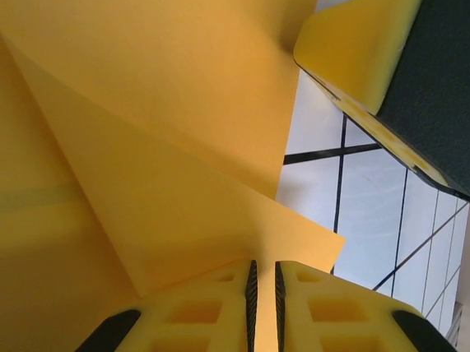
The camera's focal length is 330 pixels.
Aligning the TCP with the orange-yellow paper sheet at (176, 43) requires a shift to the left.
Depth-wise, along the approach, the orange-yellow paper sheet at (176, 43) lies in front of the fingers by 0.8 inches.
From the wrist cam's viewpoint, getting the tool on the orange-yellow paper sheet at (176, 43) means going up.
